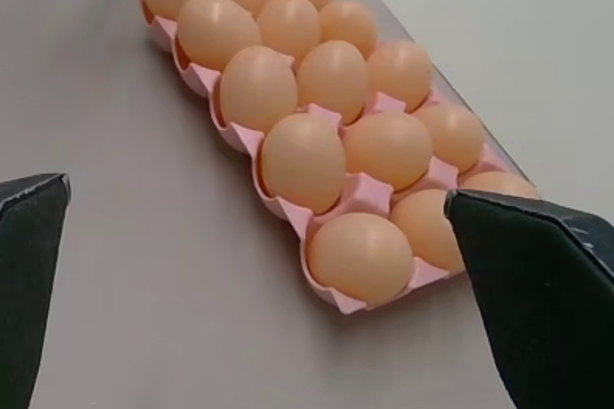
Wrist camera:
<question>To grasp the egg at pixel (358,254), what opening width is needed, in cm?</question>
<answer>The real-world width of the egg at pixel (358,254) is close to 4.2 centimeters.</answer>
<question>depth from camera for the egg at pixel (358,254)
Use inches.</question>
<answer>The egg at pixel (358,254) is at a depth of 9.7 inches.</answer>
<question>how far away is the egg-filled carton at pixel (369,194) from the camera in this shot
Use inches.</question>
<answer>The egg-filled carton at pixel (369,194) has a depth from the camera of 11.0 inches.</answer>
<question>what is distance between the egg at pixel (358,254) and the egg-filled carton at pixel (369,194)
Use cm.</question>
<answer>The egg at pixel (358,254) and the egg-filled carton at pixel (369,194) sit about 4.2 centimeters from each other.</answer>
